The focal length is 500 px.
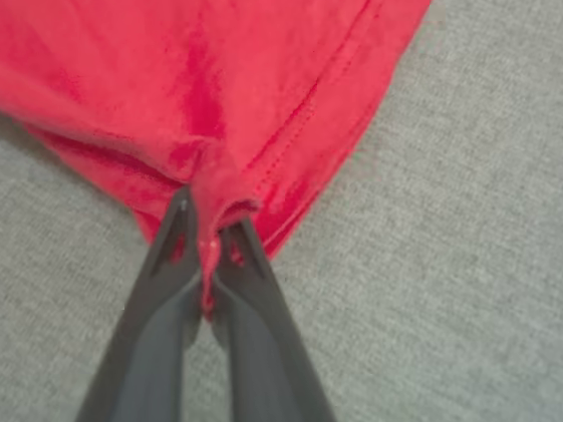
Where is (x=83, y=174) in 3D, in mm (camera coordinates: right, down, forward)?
(-57, -10, 135)

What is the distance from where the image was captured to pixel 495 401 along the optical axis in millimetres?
139

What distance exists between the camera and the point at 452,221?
152 mm

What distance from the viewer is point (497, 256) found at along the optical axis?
0.496ft

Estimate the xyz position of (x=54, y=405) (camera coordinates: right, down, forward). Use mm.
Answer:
(-57, 50, 123)

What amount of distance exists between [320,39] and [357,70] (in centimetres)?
1.5

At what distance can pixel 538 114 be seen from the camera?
169mm

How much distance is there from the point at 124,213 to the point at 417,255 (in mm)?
82

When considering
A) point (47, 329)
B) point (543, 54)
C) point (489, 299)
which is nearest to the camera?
point (47, 329)

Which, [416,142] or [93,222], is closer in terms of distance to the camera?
[93,222]

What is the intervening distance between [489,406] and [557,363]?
22 millimetres

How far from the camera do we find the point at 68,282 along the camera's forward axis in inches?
5.11

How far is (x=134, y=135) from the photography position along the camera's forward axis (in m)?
0.129

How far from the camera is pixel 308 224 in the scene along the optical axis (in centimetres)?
14.4

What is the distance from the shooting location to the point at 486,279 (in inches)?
5.85

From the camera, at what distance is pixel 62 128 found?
129 mm

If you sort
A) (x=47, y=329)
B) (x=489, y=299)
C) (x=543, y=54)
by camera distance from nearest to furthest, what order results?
(x=47, y=329) < (x=489, y=299) < (x=543, y=54)

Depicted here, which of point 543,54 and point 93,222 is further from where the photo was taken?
point 543,54

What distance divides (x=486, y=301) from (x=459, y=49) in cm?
8.3

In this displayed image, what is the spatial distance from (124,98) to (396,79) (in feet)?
0.285

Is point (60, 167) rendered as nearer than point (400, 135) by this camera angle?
Yes

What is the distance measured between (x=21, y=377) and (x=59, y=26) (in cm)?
10.4

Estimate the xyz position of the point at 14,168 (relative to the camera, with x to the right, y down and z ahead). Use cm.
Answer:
(-7.9, -1.2, 13.5)
